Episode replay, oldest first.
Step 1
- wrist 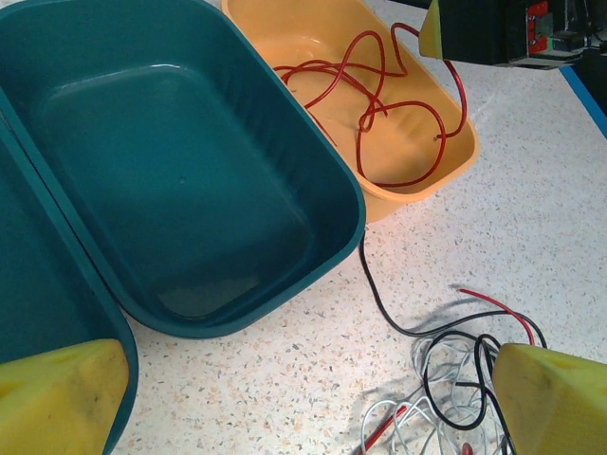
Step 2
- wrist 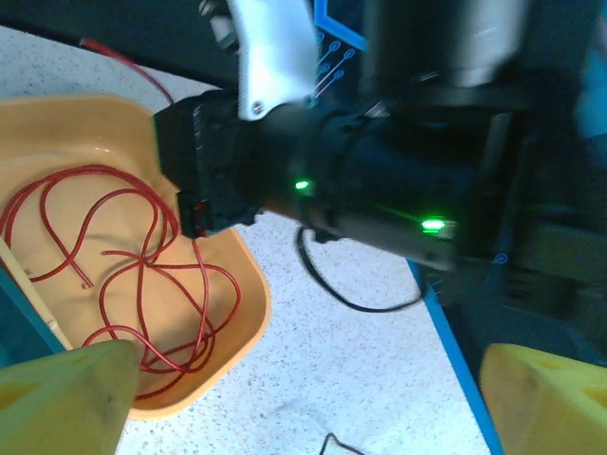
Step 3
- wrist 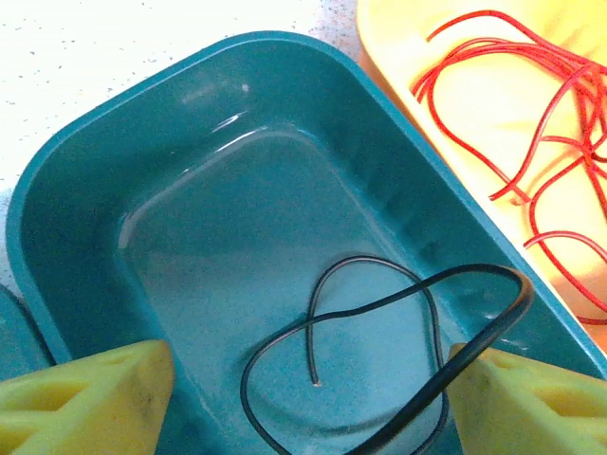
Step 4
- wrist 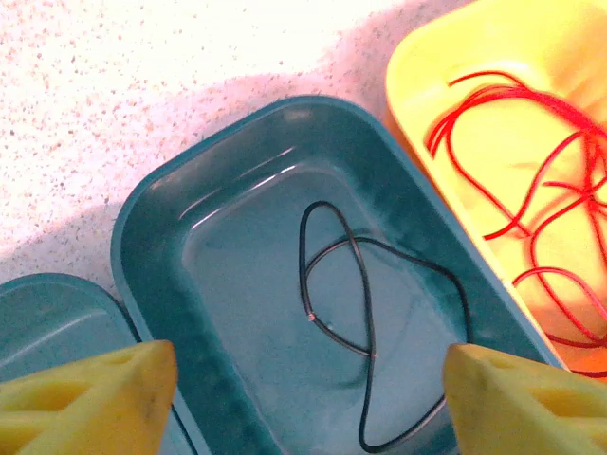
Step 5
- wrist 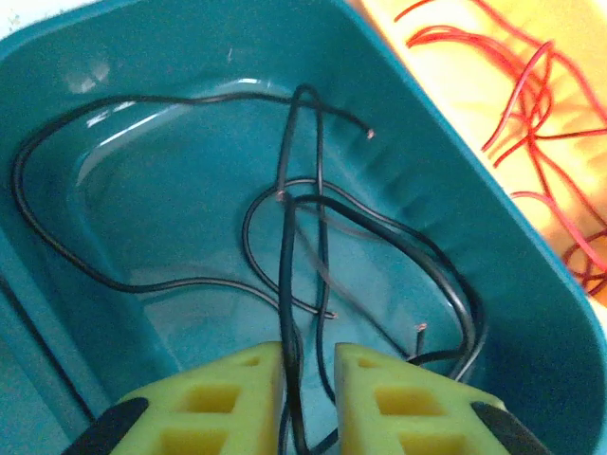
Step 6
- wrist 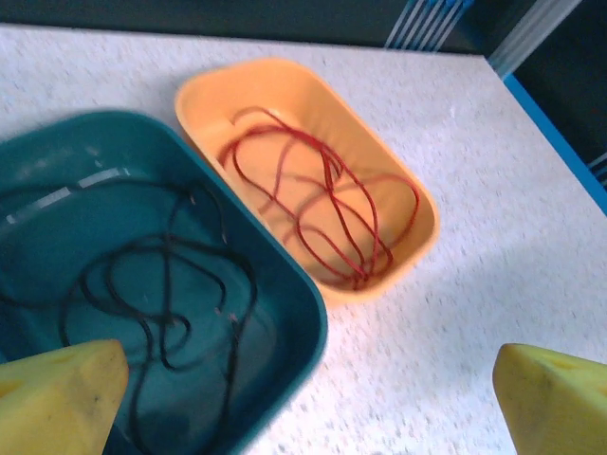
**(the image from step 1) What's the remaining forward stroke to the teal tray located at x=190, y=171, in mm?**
205 millimetres

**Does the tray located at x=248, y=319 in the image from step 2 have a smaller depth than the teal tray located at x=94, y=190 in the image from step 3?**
No

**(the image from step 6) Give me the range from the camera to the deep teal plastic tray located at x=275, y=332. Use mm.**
294 millimetres

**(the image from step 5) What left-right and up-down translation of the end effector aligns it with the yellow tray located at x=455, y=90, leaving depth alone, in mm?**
Right 103 millimetres, then up 41 millimetres

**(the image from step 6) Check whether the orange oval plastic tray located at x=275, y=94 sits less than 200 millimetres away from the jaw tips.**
No

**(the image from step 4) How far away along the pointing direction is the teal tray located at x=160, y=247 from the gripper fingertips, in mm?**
130 millimetres

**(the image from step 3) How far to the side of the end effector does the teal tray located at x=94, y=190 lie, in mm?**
Left 104 millimetres

